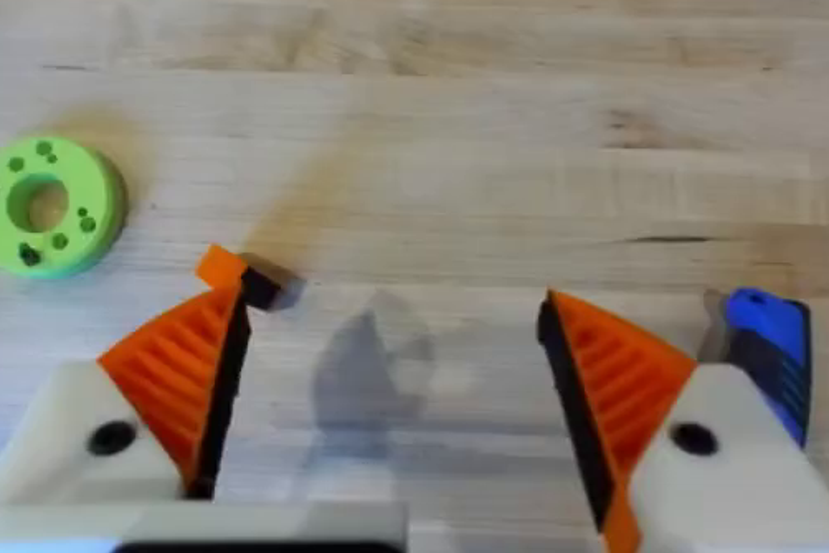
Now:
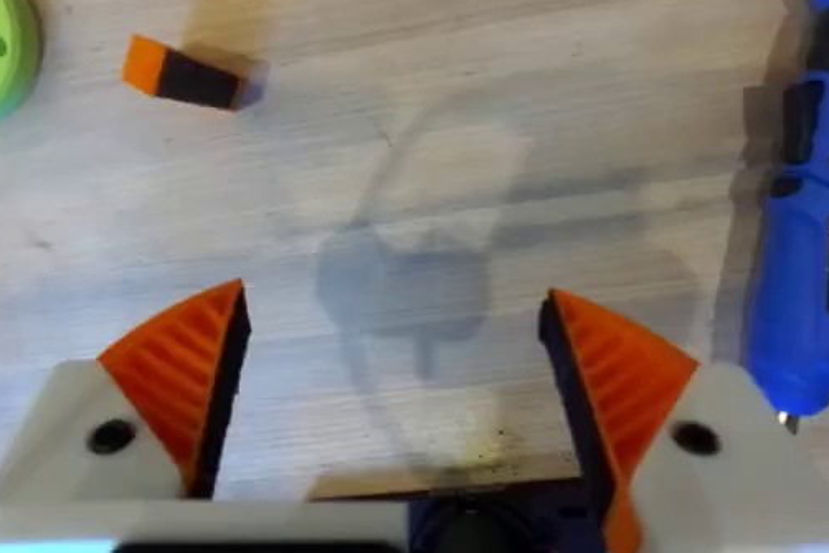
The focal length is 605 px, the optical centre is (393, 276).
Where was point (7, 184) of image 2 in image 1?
[47, 333]
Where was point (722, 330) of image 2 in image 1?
out of view
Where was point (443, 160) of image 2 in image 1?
[435, 386]
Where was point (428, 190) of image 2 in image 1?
[418, 409]
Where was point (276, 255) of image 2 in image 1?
[272, 442]
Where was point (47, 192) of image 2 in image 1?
[81, 347]
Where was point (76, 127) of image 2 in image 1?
[127, 298]
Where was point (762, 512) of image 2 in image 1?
on the gripper
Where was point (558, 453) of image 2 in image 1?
out of view
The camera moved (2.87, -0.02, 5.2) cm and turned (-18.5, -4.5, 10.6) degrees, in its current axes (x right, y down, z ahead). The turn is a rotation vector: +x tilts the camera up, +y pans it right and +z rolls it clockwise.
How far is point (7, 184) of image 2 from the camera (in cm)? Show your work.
Match in image 1: (47, 333)
Lens distortion: small
With the camera's turn undone = (47, 333) rotated by (18.5, 4.5, -10.6) degrees = (104, 195)
Shift in x = 104 - 7 = 97 px
Pixels from centre = 104 - 393 = -289 px
Depth = (focal length * move right - pixels from centre * move ahead) / shift = (605 * 2.87 - (-289) * 5.2) / 97 = (1736.35 - (-1502.8)) / 97 = 3239.15 / 97 = 33.4 cm
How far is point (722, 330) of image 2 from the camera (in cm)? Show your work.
Match in image 1: out of view, so can't triangulate
Depth ≈ 31.3 cm
